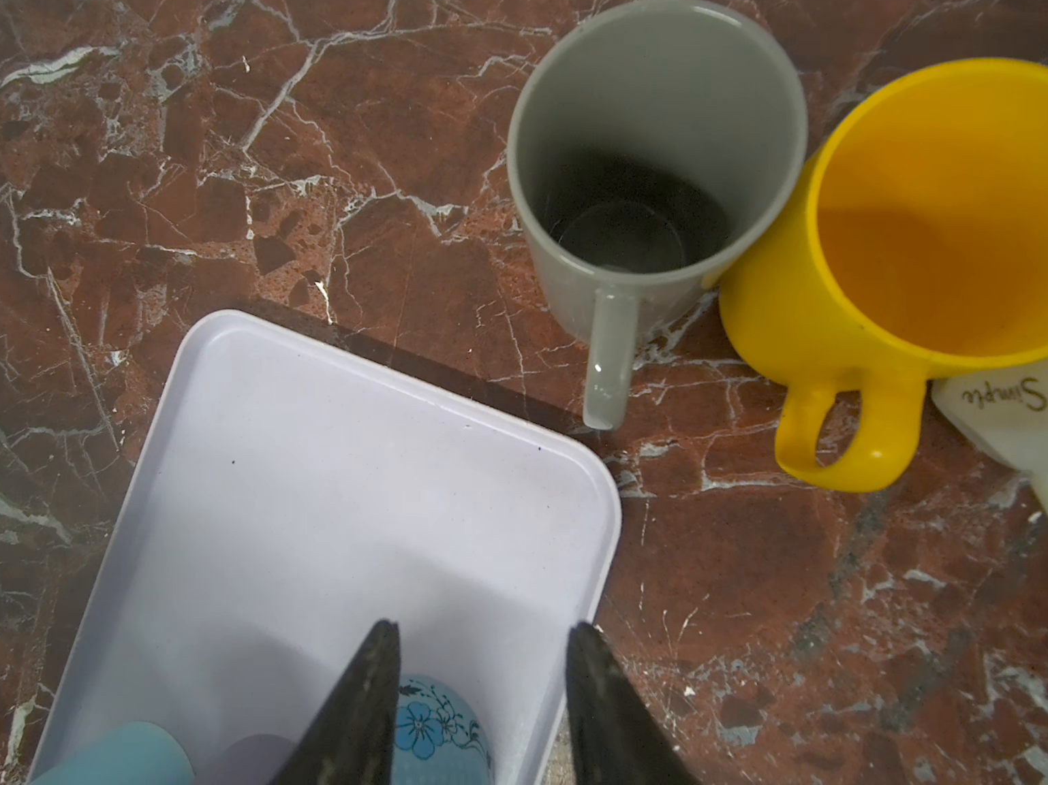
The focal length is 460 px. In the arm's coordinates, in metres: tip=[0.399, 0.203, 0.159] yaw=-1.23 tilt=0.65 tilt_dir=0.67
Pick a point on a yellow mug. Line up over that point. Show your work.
Yellow mug: pixel (972, 216)
Where the gripper would land: (539, 528)
Gap right in the picture ≈ 0.162 m
Gap up in the picture ≈ 0.113 m
Picture right, in the arm's axes = (cos(yaw), sin(yaw)) = (cos(-1.23), sin(-1.23)) = (0.334, -0.942)
Picture up, in the arm's axes = (-sin(yaw), cos(yaw)) = (0.942, 0.334)
Move = gap right × picture right + gap up × picture up = 0.162 × (0.334, -0.942) + 0.113 × (0.942, 0.334) = (0.161, -0.115) m
Target = tip + move = (0.399, 0.203) + (0.161, -0.115) = (0.560, 0.088) m
Distance to move = √(0.161² + (-0.115)²) = 0.198 m
Already lined up (within 0.02 m)? 0.198 ≥ 0.02, so no
